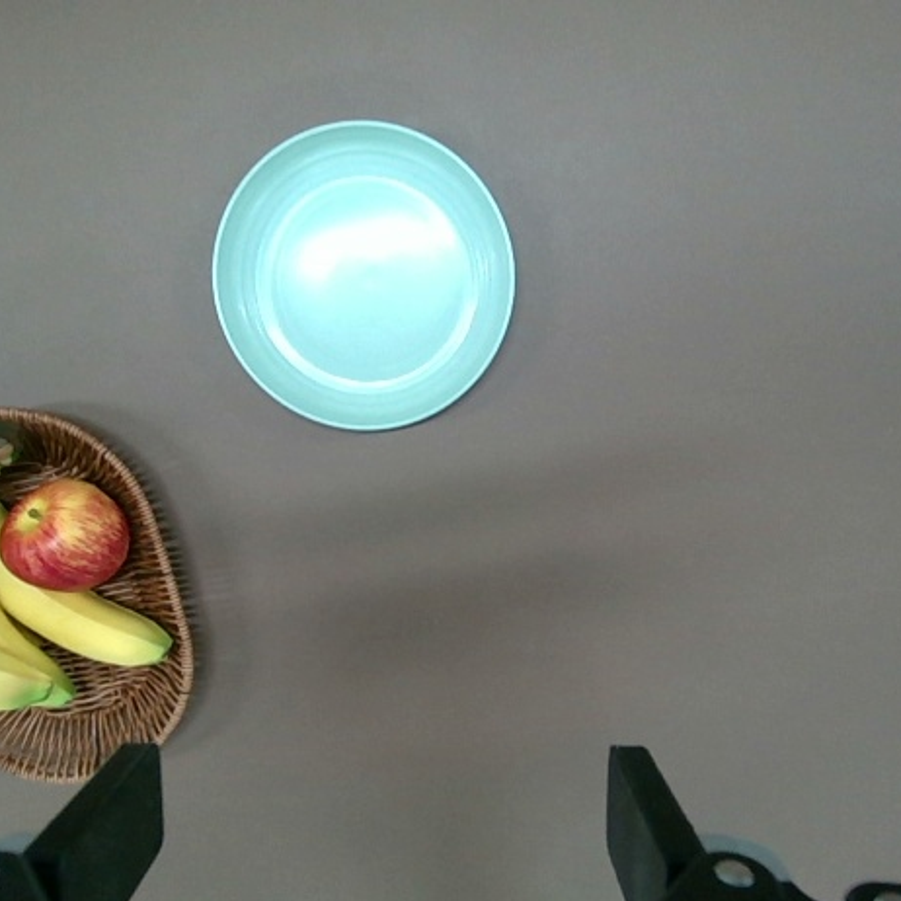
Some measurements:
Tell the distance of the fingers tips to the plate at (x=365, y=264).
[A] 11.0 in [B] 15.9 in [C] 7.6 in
B
